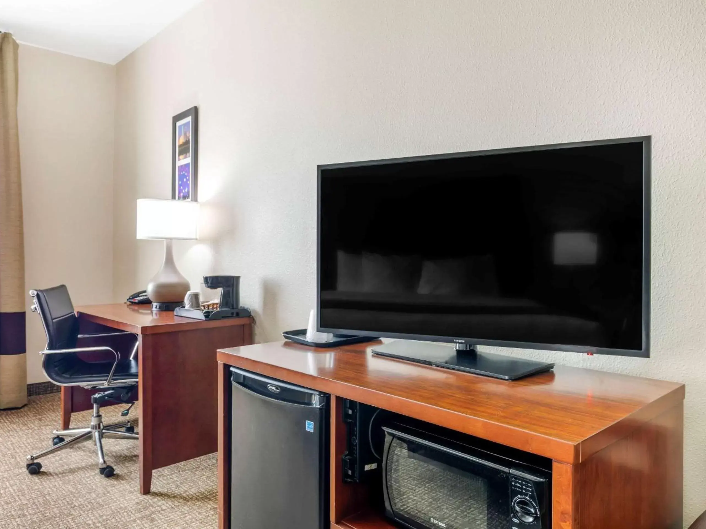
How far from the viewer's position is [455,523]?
1140 millimetres

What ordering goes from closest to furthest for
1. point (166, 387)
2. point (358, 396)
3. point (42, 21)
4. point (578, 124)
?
1. point (358, 396)
2. point (578, 124)
3. point (166, 387)
4. point (42, 21)

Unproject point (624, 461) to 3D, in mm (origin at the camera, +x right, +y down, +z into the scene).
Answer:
(545, 396, 1025)

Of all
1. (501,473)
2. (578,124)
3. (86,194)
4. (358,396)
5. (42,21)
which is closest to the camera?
(501,473)

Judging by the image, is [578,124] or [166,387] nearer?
[578,124]

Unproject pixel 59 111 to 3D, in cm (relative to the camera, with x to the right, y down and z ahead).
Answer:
(-226, -118, 385)

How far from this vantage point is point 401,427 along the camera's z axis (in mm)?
1264

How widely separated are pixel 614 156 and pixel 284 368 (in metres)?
1.02

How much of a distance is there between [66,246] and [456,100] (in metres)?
3.39

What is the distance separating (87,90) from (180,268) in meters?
1.85

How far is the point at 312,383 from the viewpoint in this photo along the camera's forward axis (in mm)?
1373

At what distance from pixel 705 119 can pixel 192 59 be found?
2.82m

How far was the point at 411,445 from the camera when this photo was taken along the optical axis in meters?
1.23

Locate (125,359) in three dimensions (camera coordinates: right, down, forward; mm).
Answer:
(-1318, 553, 2908)

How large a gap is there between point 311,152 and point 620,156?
1421mm

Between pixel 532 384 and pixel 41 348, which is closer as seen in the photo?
pixel 532 384

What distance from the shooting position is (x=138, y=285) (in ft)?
12.3

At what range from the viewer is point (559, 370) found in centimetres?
142

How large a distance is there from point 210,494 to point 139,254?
2.11 meters

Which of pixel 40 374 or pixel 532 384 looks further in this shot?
pixel 40 374

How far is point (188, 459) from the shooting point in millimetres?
2482

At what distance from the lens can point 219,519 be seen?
1728 millimetres

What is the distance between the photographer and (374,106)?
6.71ft
